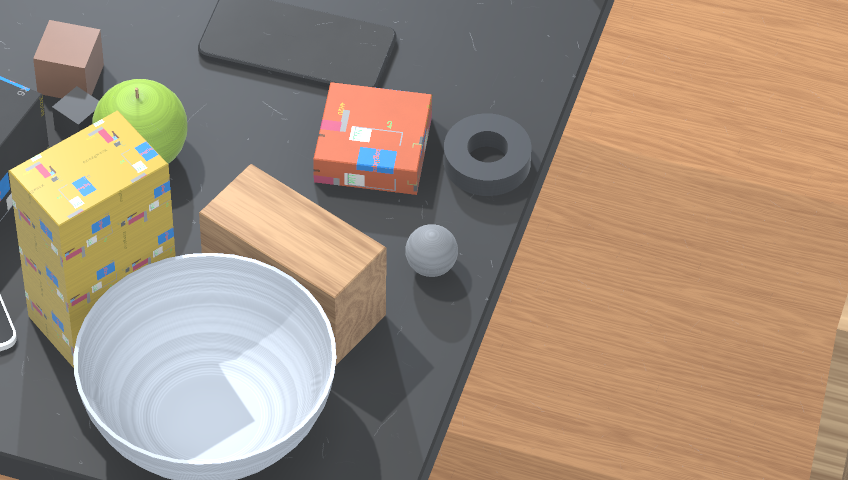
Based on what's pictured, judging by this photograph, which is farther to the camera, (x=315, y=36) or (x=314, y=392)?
(x=315, y=36)

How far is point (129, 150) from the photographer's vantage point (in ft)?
7.73

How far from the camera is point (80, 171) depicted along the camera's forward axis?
7.687 ft

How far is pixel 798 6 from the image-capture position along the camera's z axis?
3.75 meters

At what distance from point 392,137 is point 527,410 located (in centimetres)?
89.2

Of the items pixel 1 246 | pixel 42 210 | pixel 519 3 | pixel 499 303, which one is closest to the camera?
pixel 42 210

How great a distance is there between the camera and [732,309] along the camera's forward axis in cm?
348.3

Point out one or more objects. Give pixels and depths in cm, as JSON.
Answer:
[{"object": "block", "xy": [301, 250], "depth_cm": 241.5}, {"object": "bowl", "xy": [205, 366], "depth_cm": 244.4}]

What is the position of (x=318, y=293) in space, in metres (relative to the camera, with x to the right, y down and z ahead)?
(-0.077, 0.039, 2.399)

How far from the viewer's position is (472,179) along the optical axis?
2544 millimetres

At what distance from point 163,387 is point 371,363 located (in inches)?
6.13

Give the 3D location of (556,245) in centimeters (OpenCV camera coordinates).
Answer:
(14.2, 0.6, 353.4)

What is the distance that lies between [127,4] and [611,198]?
39.86 inches

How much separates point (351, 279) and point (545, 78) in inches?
12.57

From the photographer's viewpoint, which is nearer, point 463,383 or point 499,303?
point 463,383

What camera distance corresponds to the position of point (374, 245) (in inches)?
95.21

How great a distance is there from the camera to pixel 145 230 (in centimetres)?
238.5

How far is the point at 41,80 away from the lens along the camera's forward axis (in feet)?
8.54
